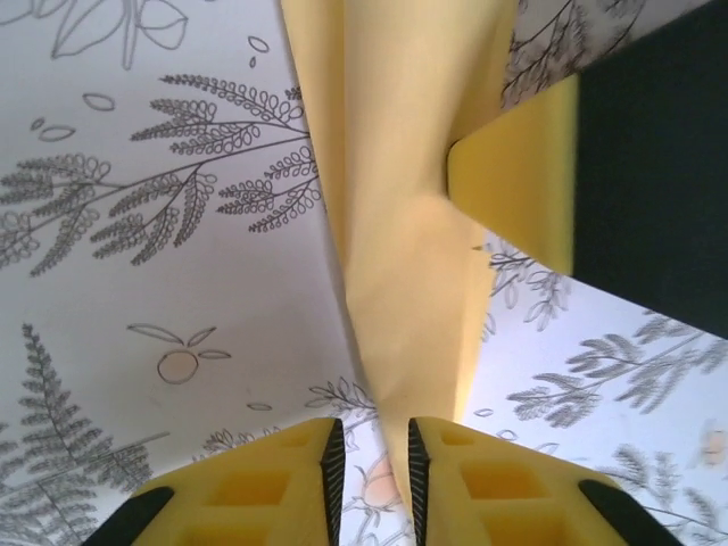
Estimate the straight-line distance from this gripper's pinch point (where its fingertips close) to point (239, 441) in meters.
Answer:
0.037

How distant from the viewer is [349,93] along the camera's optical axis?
10.0cm

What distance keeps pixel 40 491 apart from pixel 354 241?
0.291 feet

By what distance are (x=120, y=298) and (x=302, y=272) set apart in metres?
0.040

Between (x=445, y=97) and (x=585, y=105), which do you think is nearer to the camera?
(x=585, y=105)

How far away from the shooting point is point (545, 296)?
12.9 centimetres

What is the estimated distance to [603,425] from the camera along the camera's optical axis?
0.470 ft

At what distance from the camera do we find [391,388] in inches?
4.58

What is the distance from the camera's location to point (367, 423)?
11.8 cm

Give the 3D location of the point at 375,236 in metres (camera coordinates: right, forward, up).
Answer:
(0.002, 0.107, 0.009)

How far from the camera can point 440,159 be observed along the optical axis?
4.30 inches

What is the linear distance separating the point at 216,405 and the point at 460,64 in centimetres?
9.9

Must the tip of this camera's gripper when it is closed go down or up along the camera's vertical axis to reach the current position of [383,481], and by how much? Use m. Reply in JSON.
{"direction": "down", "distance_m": 0.023}

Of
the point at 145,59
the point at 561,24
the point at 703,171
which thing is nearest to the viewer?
the point at 703,171

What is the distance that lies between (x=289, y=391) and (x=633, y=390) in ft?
0.370

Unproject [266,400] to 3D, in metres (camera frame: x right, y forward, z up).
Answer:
(-0.025, 0.108, -0.031)

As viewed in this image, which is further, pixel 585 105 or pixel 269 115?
pixel 269 115

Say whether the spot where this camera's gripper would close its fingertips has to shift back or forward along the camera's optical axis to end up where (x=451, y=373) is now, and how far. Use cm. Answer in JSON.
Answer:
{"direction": "forward", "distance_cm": 2.8}

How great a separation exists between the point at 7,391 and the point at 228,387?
0.044 meters

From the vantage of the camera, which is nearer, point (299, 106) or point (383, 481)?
point (299, 106)

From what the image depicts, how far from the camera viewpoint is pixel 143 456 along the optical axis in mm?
102

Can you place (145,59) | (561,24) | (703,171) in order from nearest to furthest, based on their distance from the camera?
1. (703,171)
2. (145,59)
3. (561,24)

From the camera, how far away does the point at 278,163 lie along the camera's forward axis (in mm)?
101

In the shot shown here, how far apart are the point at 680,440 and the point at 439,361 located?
10.5 centimetres

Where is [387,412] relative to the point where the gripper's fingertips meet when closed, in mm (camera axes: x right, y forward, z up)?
(3, 24, -2)

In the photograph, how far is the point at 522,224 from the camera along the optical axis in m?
0.088

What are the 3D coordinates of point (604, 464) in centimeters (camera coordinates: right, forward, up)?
(7.9, 14.6, -6.4)
